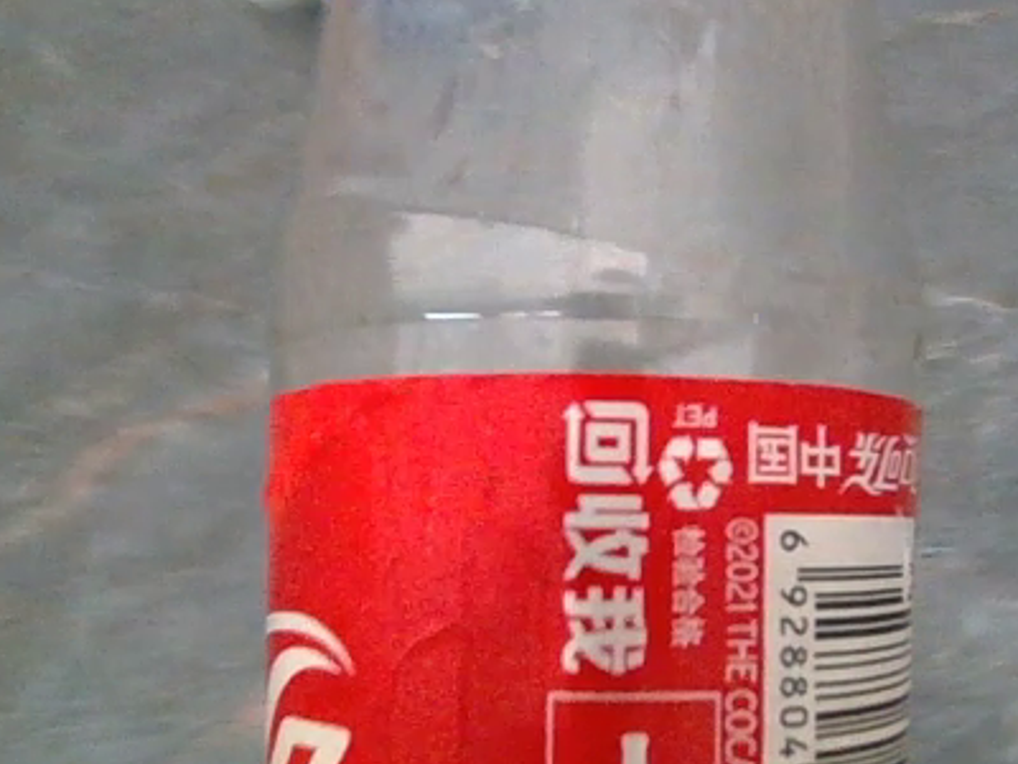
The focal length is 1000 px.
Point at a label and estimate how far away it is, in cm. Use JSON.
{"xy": [589, 615], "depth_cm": 6.3}
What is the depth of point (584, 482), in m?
0.064
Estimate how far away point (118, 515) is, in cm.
32.1
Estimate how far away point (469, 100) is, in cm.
7.0
